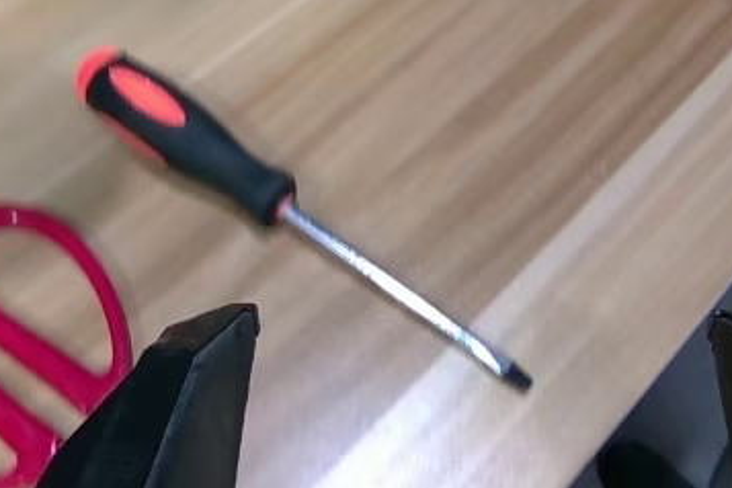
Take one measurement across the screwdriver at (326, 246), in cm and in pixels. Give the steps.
Real span: about 17.8 cm
Endpoints: (82, 63), (516, 389)
Span in pixels = sqrt((516 - 82)^2 + (389 - 63)^2) = 543 px
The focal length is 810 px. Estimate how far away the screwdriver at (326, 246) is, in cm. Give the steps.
Distance = focal length * real span / span in pixels = 810 * 17.8 / 543 = 26.6 cm
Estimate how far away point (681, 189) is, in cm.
27.7
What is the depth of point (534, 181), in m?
0.277
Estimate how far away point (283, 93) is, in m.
0.290
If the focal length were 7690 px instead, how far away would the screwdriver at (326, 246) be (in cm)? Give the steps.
Distance = focal length * real span / span in pixels = 7690 * 17.8 / 543 = 252.1 cm
